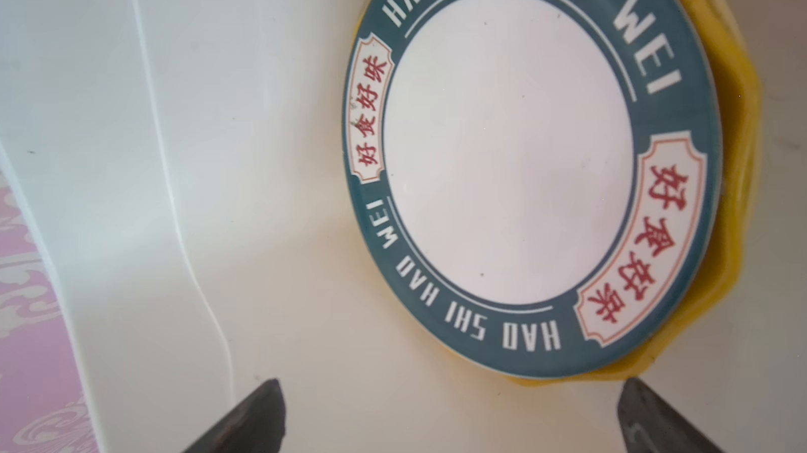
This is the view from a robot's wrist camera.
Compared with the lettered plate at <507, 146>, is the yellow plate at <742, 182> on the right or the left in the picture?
right

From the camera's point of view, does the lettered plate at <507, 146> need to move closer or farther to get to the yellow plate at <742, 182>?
closer

